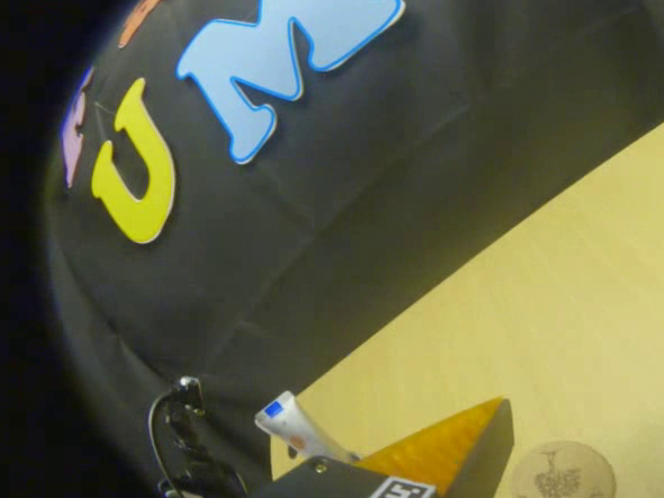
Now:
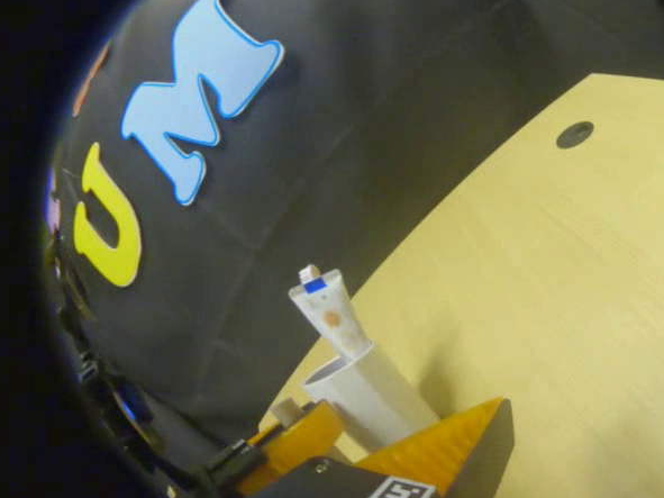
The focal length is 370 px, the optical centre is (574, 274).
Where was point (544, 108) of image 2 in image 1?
[660, 124]
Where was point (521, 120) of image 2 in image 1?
[637, 133]
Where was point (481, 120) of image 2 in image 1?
[599, 126]
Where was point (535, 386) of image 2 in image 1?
out of view
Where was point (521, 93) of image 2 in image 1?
[641, 105]
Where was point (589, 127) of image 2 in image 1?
out of view
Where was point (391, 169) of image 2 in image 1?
[498, 161]
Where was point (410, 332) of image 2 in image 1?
[515, 342]
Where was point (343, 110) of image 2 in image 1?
[457, 87]
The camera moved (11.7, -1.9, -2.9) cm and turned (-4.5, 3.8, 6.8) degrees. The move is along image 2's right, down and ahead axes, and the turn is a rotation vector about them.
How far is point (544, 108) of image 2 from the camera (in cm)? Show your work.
Match in image 1: (660, 124)
Lens distortion: too large to triangulate
Depth by eye ≈ 55.8 cm
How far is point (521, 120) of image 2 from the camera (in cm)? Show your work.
Match in image 1: (637, 133)
Lens distortion: too large to triangulate
Depth by eye ≈ 55.5 cm
